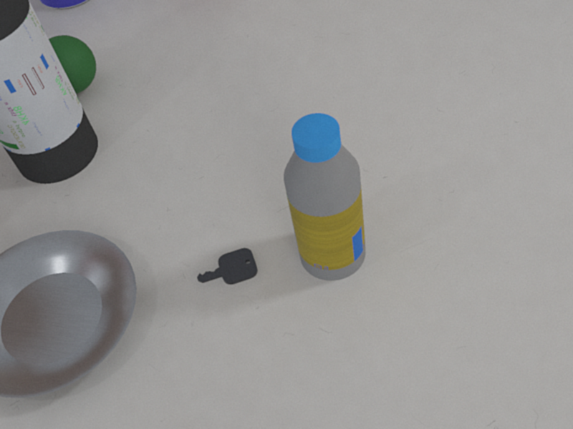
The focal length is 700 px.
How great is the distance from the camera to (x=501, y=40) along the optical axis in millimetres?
654

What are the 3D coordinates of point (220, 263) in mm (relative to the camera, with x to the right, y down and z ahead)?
(-51, 38, 540)

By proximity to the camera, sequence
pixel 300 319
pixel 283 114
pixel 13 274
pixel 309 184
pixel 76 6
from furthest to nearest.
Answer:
pixel 76 6 → pixel 283 114 → pixel 13 274 → pixel 300 319 → pixel 309 184

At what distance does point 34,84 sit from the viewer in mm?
542

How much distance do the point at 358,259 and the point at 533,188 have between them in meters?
0.155

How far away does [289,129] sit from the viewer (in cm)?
62.1

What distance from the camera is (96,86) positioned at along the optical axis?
0.691 metres

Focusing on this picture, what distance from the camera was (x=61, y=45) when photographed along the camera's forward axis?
646 mm

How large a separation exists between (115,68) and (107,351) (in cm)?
32.7

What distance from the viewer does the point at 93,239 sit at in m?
0.552

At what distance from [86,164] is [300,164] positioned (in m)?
0.264

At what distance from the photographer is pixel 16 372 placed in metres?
0.497

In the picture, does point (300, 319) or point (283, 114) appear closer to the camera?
point (300, 319)

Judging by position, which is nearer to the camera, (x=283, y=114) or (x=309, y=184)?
(x=309, y=184)

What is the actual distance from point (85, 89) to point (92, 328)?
0.266 metres

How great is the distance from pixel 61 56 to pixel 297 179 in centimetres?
31.7

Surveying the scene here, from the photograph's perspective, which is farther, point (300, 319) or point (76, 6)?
point (76, 6)

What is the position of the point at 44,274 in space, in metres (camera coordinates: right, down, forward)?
(-0.192, 0.048, 0.553)

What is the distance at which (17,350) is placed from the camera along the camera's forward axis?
1.690 feet

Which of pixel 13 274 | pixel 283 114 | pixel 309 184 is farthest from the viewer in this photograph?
pixel 283 114

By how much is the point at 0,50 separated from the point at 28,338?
213 millimetres

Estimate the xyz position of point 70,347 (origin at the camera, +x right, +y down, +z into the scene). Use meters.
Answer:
(-0.158, 0.097, 0.511)

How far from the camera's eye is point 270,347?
1.623ft
